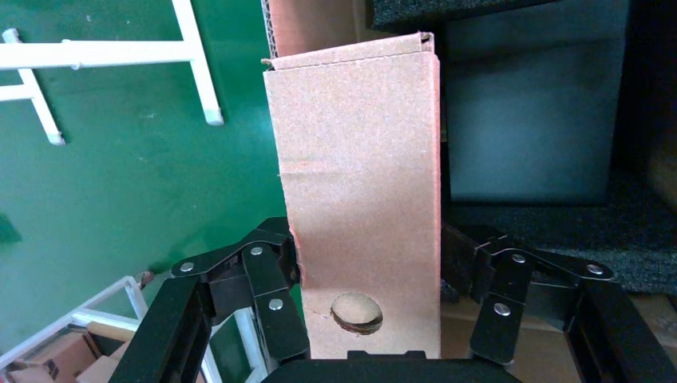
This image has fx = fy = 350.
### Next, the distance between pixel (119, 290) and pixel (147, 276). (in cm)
It's about 15.5 centimeters.

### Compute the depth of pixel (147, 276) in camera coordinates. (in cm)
It's roughly 189.1 centimeters from the lens.

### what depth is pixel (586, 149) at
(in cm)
35.5 centimeters, roughly.

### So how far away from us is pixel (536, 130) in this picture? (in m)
The depth is 0.365 meters.

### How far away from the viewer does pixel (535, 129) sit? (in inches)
14.4 inches or so.

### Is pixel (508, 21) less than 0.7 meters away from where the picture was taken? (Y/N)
Y

